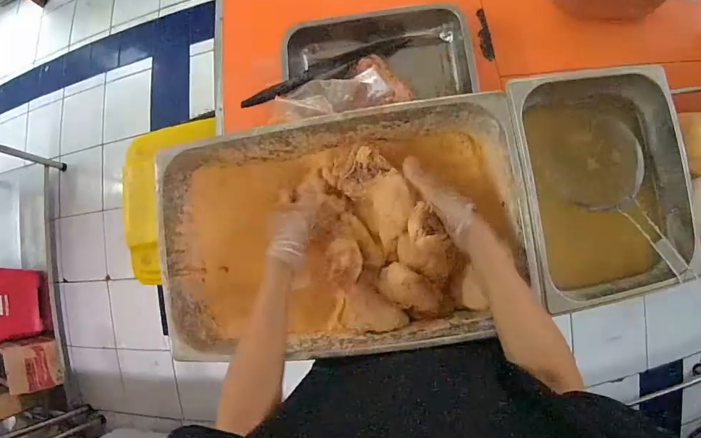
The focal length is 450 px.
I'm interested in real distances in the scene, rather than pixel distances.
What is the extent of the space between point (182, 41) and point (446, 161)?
1.484 metres

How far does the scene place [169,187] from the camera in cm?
63.1

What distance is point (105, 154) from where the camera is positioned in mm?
1694

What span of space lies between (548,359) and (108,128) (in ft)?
6.113

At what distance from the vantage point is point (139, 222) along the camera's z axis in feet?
3.400

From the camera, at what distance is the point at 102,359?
5.394 ft

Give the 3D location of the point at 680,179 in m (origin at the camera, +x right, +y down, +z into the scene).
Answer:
(0.476, -0.046, 0.515)

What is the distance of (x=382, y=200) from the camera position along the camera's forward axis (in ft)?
2.055

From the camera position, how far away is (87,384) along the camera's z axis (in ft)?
5.275

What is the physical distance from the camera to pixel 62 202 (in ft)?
5.601

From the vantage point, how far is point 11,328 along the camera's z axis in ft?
4.462

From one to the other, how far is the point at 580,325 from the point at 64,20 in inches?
106.01

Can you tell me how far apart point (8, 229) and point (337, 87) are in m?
1.865

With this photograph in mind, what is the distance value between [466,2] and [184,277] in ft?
2.186

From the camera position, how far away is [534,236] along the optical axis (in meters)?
0.535

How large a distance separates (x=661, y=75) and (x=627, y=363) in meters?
1.215

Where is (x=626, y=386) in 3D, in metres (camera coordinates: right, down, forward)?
(0.981, 0.630, 1.309)

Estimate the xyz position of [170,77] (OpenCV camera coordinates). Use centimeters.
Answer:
(-75.2, -56.8, 167.4)
